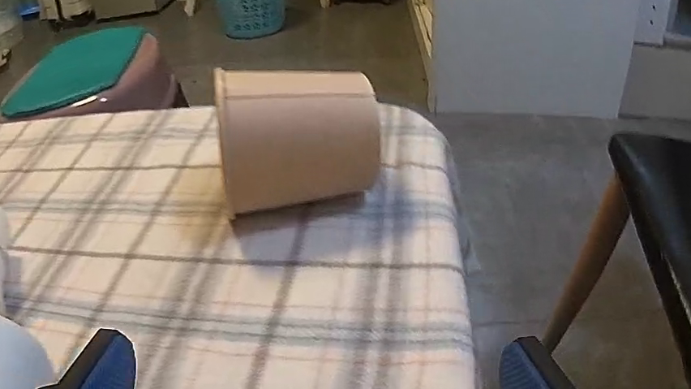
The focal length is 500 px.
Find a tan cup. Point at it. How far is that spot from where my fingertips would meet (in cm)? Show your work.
Where the fingertips would meet: at (323, 337), depth ≈ 12.9 cm
Tan cup: at (299, 135), depth ≈ 26.4 cm
Forward = object depth − fingertip depth = 26.4 − 12.9 = 13.5 cm
Right of the fingertips ≈ -1.2 cm
Down from the fingertips ≈ -7.0 cm
Straight-line distance = √(forward² + right² + down²) = √(13.5² + (-1.2)² + (-7.0)²) = 15.3 cm
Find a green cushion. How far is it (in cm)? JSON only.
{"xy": [87, 65], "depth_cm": 68.7}
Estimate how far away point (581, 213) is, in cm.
107.5
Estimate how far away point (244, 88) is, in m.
0.262
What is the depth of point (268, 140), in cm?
26.0
